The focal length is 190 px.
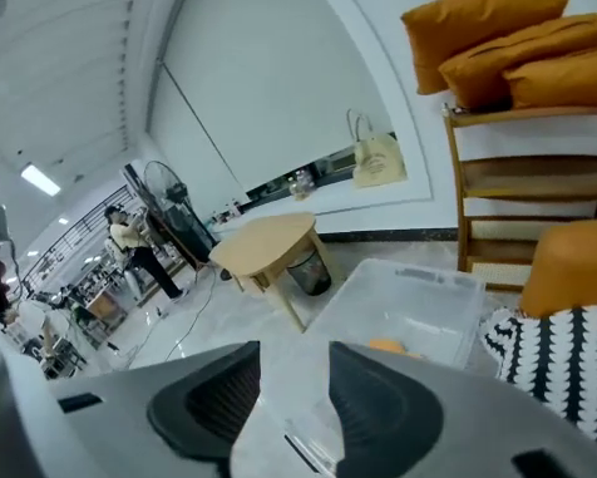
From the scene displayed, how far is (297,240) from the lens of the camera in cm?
78.3

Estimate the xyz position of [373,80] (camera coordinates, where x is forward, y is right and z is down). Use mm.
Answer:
(711, 347, -734)

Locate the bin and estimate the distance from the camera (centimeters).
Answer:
[428,300], 55.0 centimeters

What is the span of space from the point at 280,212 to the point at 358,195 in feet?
2.376

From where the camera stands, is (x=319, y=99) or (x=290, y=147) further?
(x=290, y=147)

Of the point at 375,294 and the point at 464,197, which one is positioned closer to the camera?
the point at 464,197

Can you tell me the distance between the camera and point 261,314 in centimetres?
121.9

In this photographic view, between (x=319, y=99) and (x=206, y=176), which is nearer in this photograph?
(x=319, y=99)

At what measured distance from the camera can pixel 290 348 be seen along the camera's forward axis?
2.892 feet

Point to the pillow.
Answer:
[389, 345]

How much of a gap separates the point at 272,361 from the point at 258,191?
182.3cm

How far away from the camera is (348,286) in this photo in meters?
0.649

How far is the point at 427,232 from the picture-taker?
0.962m

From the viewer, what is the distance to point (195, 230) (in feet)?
8.361

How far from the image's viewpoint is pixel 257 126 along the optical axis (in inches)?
52.39

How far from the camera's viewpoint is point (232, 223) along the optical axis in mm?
2338

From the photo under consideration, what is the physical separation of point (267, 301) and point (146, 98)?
3.275 metres

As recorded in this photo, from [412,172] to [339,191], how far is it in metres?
0.527

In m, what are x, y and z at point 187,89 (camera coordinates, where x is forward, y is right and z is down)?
(1.448, -1.079, -1.500)
